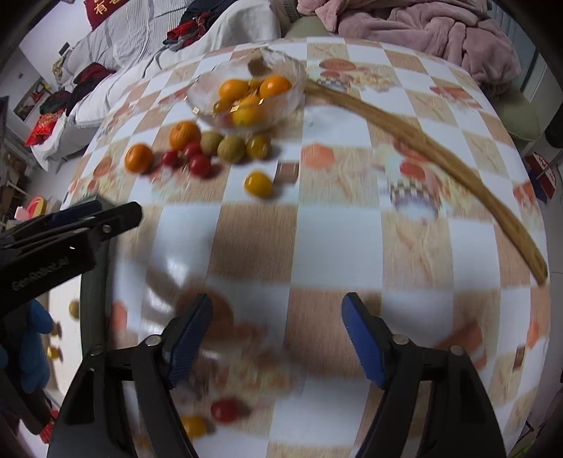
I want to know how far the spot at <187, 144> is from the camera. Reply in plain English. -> 0.195m or so.
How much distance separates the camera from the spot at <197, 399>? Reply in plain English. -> The depth is 0.133m.
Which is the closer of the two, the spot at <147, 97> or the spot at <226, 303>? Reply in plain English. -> The spot at <226, 303> is closer to the camera.
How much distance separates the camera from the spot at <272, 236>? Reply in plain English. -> Roughly 0.165m from the viewpoint.
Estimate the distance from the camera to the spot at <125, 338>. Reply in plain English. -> 0.159m.
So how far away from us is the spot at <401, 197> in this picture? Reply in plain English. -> Depth: 0.156m.
